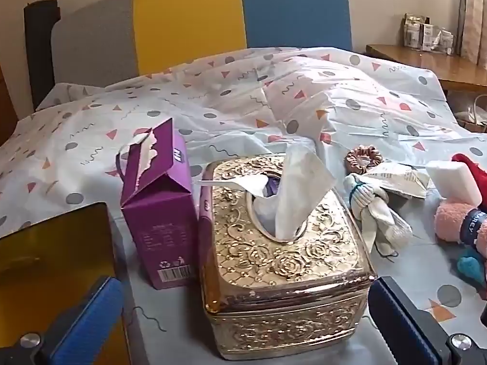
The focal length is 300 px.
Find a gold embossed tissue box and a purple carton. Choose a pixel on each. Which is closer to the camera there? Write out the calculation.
Gold embossed tissue box: pixel (275, 298), depth ≈ 17.2 cm
Purple carton: pixel (157, 200), depth ≈ 22.3 cm
Comparison: 17.2 < 22.3
Closer: gold embossed tissue box
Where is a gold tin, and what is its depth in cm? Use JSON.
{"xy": [7, 289], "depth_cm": 28.1}
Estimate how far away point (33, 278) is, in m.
0.297
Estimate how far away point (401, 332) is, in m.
0.077
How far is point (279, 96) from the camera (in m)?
0.629
